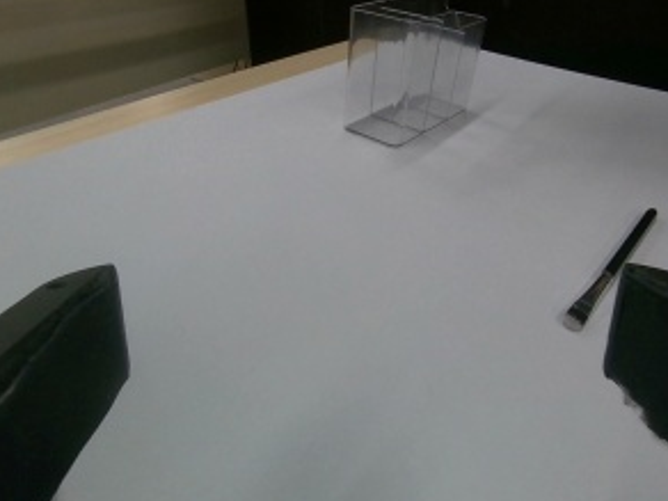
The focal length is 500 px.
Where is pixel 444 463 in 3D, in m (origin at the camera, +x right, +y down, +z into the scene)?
(0.043, 0.084, 0.196)

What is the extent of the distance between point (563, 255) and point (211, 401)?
0.228 meters

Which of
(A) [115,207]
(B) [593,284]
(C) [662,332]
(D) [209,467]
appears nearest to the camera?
(C) [662,332]

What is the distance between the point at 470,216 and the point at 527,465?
0.179 meters

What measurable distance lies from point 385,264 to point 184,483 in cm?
16.0

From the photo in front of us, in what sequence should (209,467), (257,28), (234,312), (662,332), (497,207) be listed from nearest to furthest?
(662,332), (209,467), (234,312), (497,207), (257,28)

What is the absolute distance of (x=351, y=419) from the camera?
208 millimetres

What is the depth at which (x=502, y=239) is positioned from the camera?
0.321 meters

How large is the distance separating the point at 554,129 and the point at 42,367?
1.590ft

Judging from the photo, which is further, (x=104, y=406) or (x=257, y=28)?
(x=257, y=28)

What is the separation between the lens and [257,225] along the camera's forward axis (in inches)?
12.48

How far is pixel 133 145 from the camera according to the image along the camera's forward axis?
39.7 cm

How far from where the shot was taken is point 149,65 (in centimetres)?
160.1

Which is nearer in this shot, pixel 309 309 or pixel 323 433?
pixel 323 433

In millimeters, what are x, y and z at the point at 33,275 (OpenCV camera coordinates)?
(-165, 14, 266)

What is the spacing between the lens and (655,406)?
0.079 m

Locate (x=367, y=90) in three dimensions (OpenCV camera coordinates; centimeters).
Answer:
(2.7, -13.0, 40.5)

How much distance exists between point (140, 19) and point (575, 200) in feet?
5.061

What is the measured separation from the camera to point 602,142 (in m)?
0.446

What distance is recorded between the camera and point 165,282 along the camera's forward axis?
0.880 ft

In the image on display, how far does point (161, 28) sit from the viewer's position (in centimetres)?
158.0

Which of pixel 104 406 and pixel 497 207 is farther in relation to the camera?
pixel 497 207

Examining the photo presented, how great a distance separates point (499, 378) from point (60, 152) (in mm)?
353
